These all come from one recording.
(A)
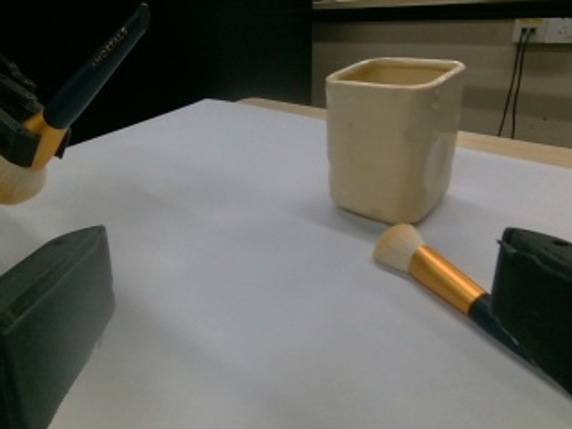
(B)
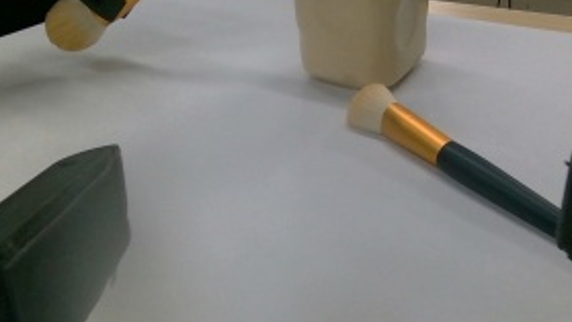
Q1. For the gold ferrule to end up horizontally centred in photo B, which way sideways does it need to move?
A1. Left

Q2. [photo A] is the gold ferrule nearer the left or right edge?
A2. Right

